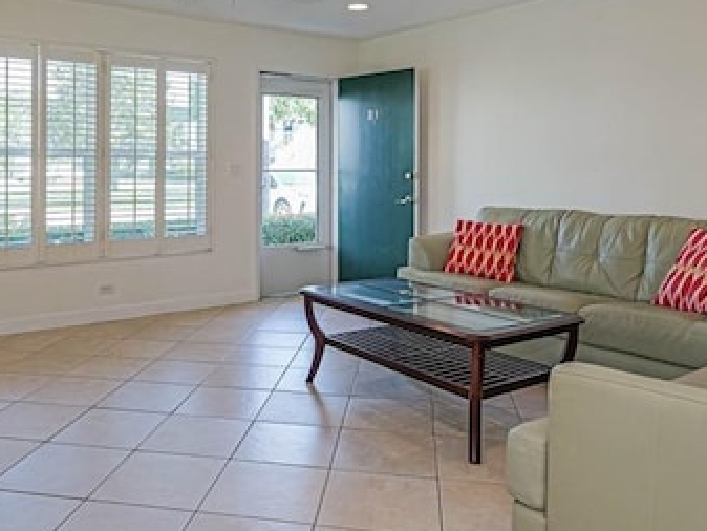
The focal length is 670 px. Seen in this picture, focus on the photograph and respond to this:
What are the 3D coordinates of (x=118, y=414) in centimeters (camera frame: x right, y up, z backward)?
(-112, -69, -320)

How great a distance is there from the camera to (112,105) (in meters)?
4.75

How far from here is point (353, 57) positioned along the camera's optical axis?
6182 mm

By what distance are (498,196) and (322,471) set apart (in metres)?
3.04

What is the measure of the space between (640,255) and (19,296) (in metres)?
4.05

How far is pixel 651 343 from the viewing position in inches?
135

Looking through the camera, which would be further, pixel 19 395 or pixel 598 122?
pixel 598 122

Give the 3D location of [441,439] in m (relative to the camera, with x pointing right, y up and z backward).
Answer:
(0.37, -0.73, -3.06)

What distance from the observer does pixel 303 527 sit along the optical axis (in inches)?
91.4

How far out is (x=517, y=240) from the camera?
4.54 metres

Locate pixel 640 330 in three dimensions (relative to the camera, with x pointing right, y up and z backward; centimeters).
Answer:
(138, -29, -346)

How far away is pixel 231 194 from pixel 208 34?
4.40 ft

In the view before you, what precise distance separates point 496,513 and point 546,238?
7.94 feet

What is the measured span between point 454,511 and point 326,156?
438 centimetres

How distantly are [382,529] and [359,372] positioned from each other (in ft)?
5.44

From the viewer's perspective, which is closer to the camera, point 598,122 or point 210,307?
point 598,122

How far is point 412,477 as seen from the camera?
106 inches

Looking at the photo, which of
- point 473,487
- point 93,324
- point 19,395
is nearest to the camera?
point 473,487

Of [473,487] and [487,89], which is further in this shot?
[487,89]

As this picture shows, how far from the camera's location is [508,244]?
4513mm

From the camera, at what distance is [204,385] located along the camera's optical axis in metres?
3.65

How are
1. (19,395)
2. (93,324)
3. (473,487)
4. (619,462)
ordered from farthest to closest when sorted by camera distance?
(93,324) → (19,395) → (473,487) → (619,462)

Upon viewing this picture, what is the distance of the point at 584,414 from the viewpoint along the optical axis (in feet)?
5.56
